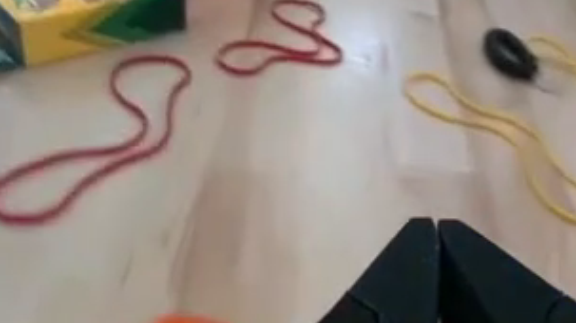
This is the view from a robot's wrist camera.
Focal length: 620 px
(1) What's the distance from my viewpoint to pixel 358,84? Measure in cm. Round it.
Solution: Around 37 cm
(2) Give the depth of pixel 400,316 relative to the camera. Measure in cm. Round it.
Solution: Around 7 cm
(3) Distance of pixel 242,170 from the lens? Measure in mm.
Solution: Around 301 mm
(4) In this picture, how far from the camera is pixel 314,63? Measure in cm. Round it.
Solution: Around 38 cm
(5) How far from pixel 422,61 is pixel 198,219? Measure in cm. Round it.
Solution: Around 20 cm
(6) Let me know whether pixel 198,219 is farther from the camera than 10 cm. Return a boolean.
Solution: True
